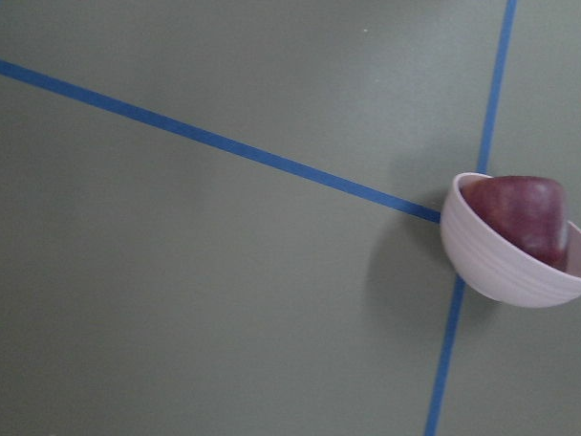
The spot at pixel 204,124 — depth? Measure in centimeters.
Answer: 33.5cm.
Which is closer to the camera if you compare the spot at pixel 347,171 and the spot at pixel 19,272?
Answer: The spot at pixel 19,272.
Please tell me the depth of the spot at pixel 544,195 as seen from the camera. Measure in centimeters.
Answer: 33.0cm.
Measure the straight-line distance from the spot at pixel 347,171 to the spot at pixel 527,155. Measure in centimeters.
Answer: 17.4cm.
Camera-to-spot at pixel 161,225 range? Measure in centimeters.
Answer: 32.0cm.
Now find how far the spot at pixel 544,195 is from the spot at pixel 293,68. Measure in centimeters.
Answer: 21.3cm.
